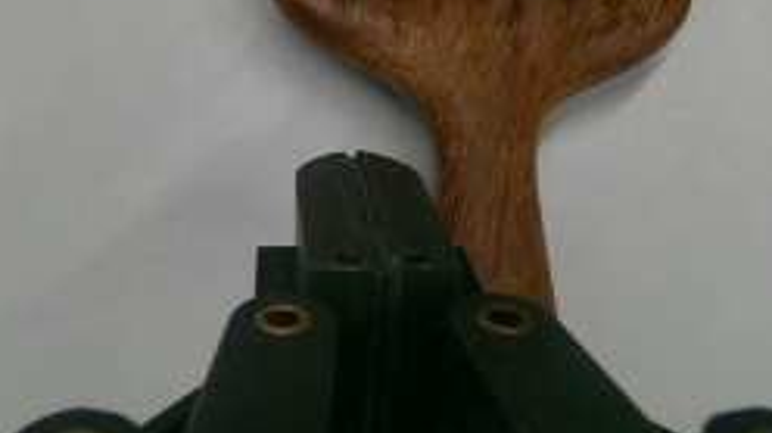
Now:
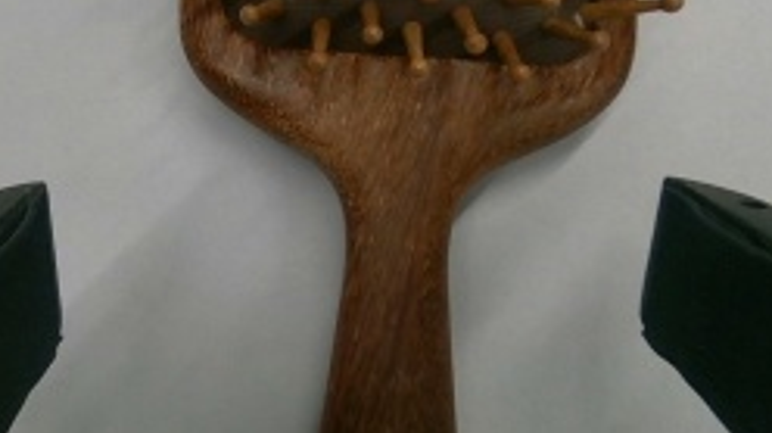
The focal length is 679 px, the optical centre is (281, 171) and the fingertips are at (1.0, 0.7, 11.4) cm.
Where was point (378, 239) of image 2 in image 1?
[471, 151]
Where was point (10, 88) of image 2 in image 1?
[91, 40]
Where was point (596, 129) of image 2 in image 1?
[658, 65]
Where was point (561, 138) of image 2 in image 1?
[632, 66]
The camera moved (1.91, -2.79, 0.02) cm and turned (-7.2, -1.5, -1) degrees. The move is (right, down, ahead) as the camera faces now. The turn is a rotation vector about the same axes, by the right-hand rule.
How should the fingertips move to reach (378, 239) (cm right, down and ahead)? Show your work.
In image 1: (471, 151)
Lens distortion: small
Corrected for the turn = (471, 151) rotated by (7.2, 1.5, 1) degrees = (494, 68)
Disparity in y = 68 - 239 = -171 px
Pixels from centre = 68 - 171 = -103 px
Depth = (focal length · move down - pixels from centre · move ahead) / disparity = (679 · (-2.79) - (-103) · 0.02) / (-171) = (-1894.41 - (-2.06)) / (-171) = -1892.35 / (-171) = 11.1 cm
Right of the camera = (x - centre x) · depth / focal length = (378 - 281) · 11.1 / 679 = 1.6 cm
Down from the camera = (y - centre y) · depth / focal length = (239 - 171) · 11.1 / 679 = 1.1 cm
From the fingertips = (right, down, depth) - fingertips = (1.6, 1.1, 11.1) - (1.0, 0.7, 11.4) = (0.6, 0.4, -0.3) cm
Between the fingers? yes
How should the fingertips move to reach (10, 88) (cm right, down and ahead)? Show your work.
In image 1: (91, 40)
Lens distortion: small
Corrected for the turn = (91, 40) rotated by (7.2, 1.5, 1) degrees = (107, -53)
Disparity in y = -53 - 88 = -141 px
Pixels from centre = -53 - 171 = -224 px
Depth = (focal length · move down - pixels from centre · move ahead) / disparity = (679 · (-2.79) - (-224) · 0.02) / (-141) = (-1894.41 - (-4.48)) / (-141) = -1889.93 / (-141) = 13.4 cm
Right of the camera = (x - centre x) · depth / focal length = (10 - 281) · 13.4 / 679 = -5.3 cm
Down from the camera = (y - centre y) · depth / focal length = (88 - 171) · 13.4 / 679 = -1.6 cm
From the fingertips = (right, down, depth) - fingertips = (-5.3, -1.6, 13.4) - (1.0, 0.7, 11.4) = (-6.3, -2.3, 2.0) cm
Between the fingers? no
